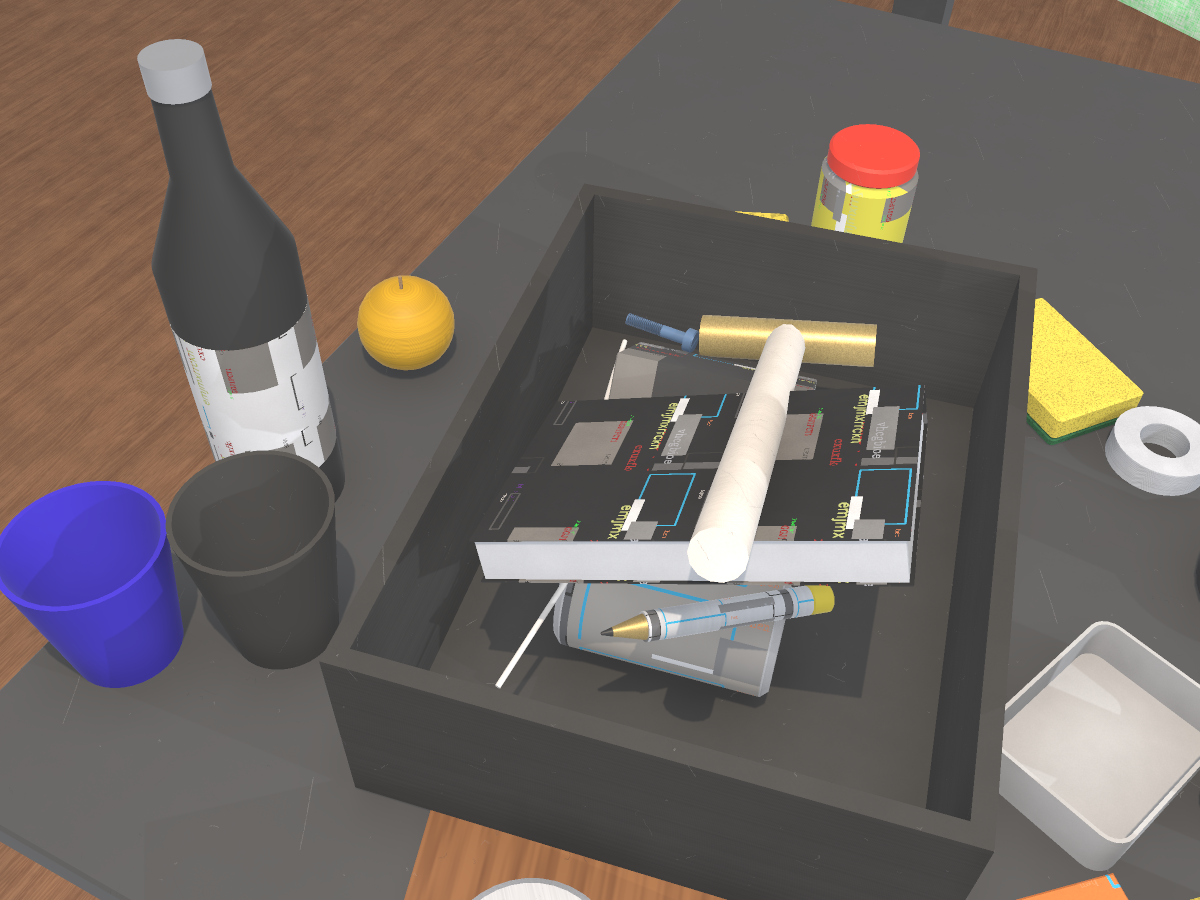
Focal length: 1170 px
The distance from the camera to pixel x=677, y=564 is 54 centimeters.
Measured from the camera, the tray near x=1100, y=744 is 64 centimeters away.
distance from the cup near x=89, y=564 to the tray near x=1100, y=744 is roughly 57 centimeters
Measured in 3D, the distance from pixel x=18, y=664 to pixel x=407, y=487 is 104 centimeters.
